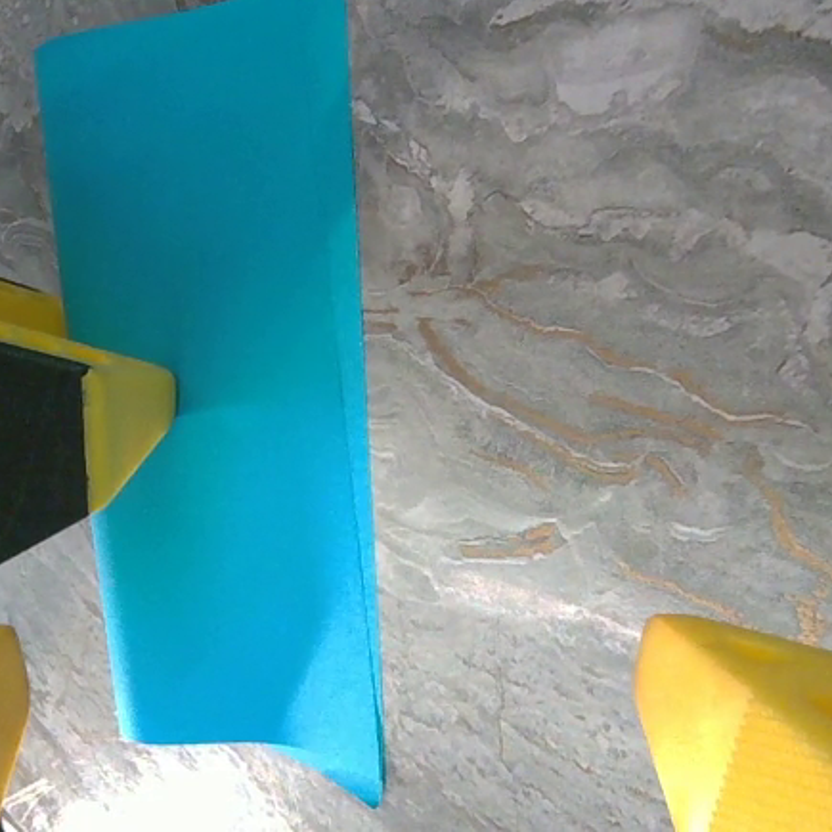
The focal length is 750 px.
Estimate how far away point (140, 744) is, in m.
0.262
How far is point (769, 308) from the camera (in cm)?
11.7
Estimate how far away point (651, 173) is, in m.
0.126
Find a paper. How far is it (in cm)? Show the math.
Location: (199, 125)
Edges: (189, 11), (228, 741)
Size in the image = √((228 - 189)² + (741 - 11)²) = 731 px
Physical size ≈ 20.2 cm
Distance = focal length × physical size / size in the image = 750 × 20.2 / 731 = 20.7 cm
